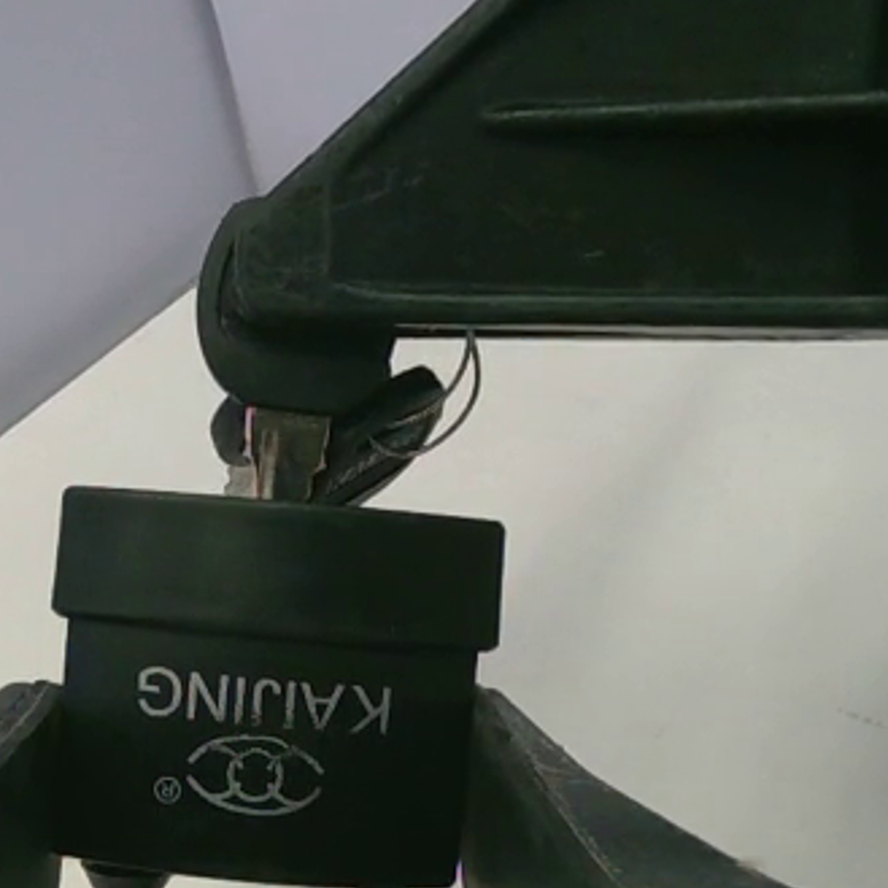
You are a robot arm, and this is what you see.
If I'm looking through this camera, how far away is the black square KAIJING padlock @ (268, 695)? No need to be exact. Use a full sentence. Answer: In this image, the depth of the black square KAIJING padlock @ (268, 695) is roughly 13 centimetres.
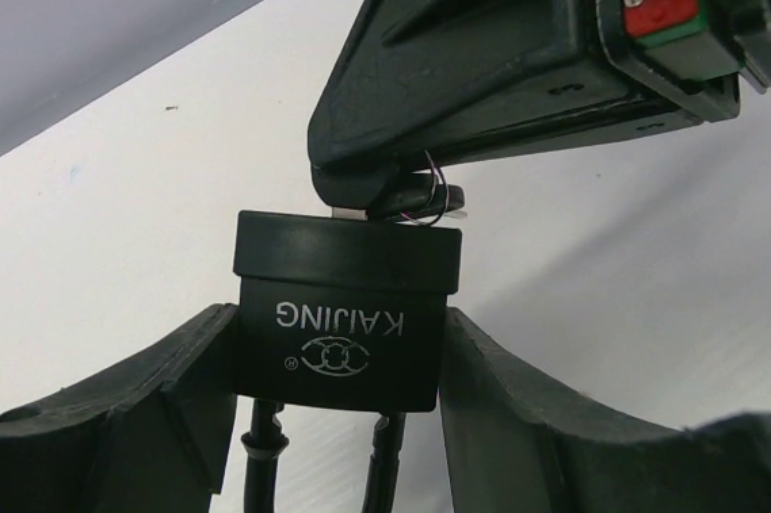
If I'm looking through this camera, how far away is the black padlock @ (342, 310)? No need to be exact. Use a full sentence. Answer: In this image, the depth of the black padlock @ (342, 310) is roughly 13 centimetres.
